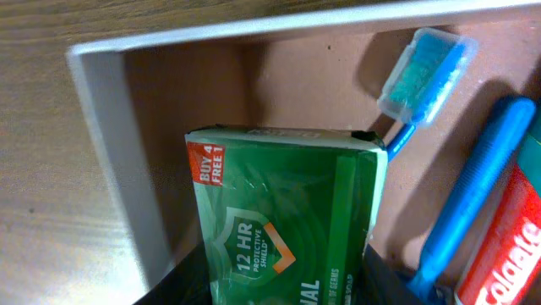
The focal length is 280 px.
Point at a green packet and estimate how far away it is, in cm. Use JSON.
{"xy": [288, 182], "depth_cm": 6.8}
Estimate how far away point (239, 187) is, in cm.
7.1
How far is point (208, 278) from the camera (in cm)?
7.4
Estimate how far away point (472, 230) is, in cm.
13.6
